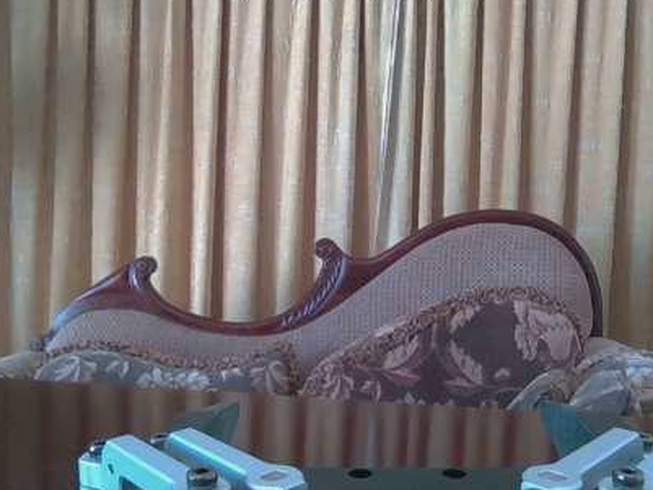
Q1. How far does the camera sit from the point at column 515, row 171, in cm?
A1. 237.8cm

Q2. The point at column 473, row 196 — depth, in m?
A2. 2.420m

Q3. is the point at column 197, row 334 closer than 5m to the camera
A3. yes

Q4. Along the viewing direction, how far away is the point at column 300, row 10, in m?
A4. 2.434m

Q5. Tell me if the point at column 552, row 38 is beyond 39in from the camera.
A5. yes

